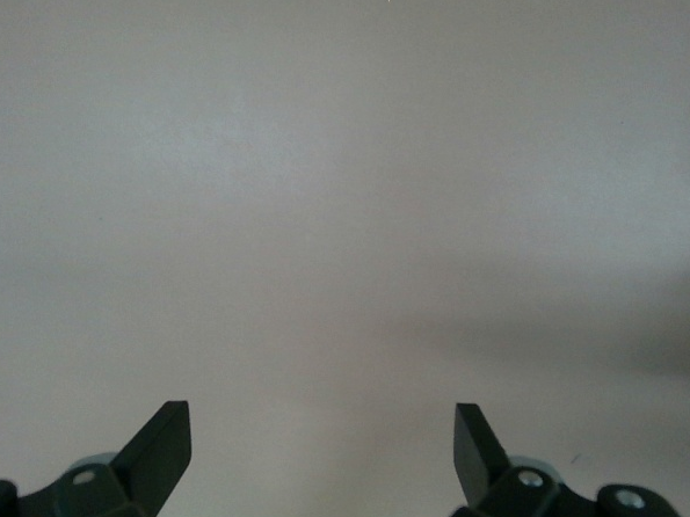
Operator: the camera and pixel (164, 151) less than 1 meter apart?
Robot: yes
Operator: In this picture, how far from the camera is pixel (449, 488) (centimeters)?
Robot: approximately 65.2 centimeters
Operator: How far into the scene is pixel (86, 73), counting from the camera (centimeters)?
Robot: approximately 60.5 centimeters
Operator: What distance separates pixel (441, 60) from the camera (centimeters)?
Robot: approximately 58.1 centimeters
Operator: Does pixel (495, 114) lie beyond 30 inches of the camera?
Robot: no
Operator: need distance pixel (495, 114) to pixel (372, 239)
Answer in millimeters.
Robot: approximately 230 millimeters
